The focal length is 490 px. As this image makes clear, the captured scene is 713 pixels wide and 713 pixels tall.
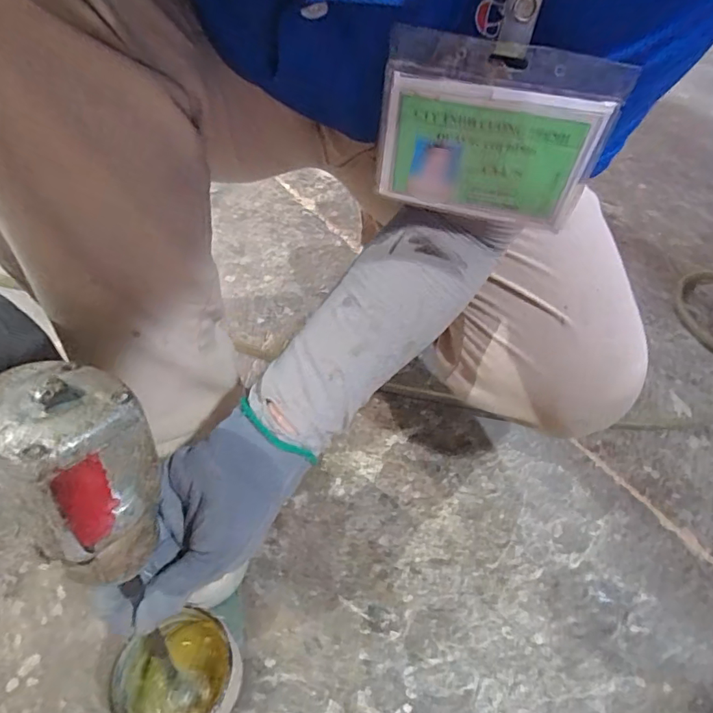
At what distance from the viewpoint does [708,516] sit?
48.8 cm

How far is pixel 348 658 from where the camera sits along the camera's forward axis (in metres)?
0.393

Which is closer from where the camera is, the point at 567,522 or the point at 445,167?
the point at 445,167

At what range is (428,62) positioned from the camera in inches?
8.25

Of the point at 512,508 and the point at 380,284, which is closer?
the point at 380,284

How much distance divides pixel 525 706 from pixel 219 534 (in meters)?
0.285

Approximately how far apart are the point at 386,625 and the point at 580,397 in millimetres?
244

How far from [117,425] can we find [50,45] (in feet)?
0.476

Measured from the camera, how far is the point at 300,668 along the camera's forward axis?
0.386 meters

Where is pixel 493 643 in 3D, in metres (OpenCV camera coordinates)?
(0.113, 0.237, 0.404)

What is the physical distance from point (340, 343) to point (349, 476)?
224mm

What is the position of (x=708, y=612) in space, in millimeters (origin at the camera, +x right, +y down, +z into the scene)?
(307, 223, 428)

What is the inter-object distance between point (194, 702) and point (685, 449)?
0.534 meters

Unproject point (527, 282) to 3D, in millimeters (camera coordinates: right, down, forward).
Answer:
(126, -55, 362)

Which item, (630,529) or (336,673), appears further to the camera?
(630,529)

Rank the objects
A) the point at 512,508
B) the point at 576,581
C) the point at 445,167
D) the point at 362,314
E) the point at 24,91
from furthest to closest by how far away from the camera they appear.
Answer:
the point at 512,508, the point at 576,581, the point at 362,314, the point at 445,167, the point at 24,91

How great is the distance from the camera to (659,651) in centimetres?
40.5

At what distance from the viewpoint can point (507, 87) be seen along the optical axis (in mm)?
208

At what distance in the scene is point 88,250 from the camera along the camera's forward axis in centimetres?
24.7

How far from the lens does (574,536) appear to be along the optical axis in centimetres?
46.5

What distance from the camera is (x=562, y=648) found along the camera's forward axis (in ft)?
1.323

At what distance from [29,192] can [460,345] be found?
11.66 inches

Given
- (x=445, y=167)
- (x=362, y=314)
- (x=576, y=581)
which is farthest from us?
(x=576, y=581)
